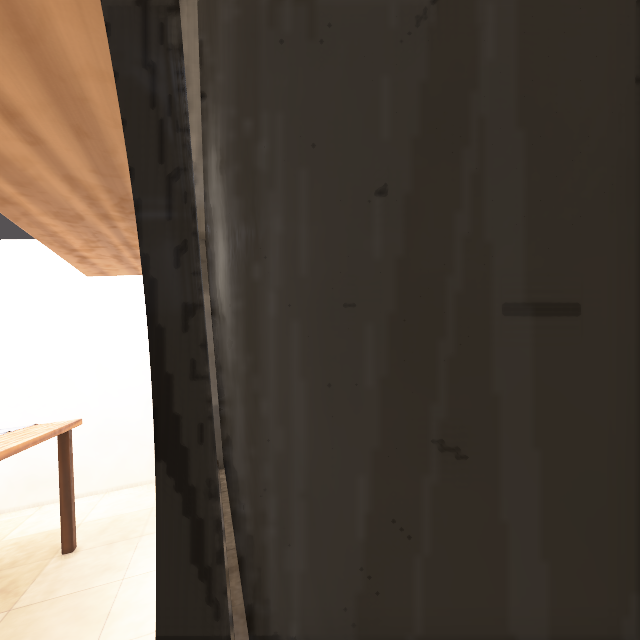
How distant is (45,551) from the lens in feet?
6.693

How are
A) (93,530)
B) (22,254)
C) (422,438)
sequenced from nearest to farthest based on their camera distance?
(422,438)
(93,530)
(22,254)

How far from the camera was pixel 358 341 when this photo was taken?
0.138 meters

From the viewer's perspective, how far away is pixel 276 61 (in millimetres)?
228

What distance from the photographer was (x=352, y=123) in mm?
129

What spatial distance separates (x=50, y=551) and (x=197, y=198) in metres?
2.455

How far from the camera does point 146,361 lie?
3190 millimetres

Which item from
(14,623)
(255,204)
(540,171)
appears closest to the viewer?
(540,171)

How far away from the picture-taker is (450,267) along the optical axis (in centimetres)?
8.4

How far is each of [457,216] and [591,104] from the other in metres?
0.031

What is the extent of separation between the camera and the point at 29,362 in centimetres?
292.2

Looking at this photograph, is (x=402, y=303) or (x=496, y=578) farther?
(x=402, y=303)

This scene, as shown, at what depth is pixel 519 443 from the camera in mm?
69

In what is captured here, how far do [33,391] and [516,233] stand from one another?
3.794 metres

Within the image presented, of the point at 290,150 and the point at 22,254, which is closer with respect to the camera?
the point at 290,150

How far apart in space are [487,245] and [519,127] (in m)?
0.022

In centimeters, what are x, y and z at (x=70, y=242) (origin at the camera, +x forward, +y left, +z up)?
(58.7, 42.3, 13.1)

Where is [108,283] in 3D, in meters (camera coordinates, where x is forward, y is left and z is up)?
(3.179, 1.942, 0.335)

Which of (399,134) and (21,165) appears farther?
(21,165)

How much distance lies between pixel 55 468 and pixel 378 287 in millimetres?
3758

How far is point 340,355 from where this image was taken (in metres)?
0.159

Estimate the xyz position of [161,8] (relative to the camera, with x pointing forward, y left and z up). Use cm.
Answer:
(5.5, 2.5, 5.0)

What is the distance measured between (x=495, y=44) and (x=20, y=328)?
151.71 inches
